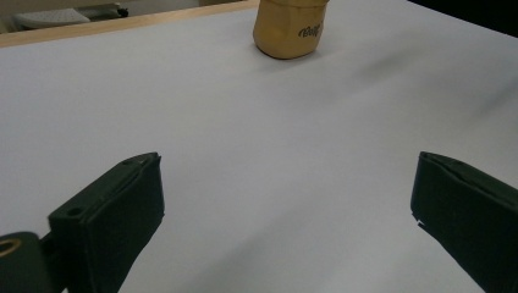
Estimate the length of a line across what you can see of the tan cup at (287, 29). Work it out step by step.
Physical span: about 8.0 cm
Opposite edges: (253, 29), (321, 29)
Span in pixels = 321 - 253 = 68 px
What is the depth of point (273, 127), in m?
0.225
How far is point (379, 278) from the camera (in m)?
0.142
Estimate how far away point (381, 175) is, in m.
0.197
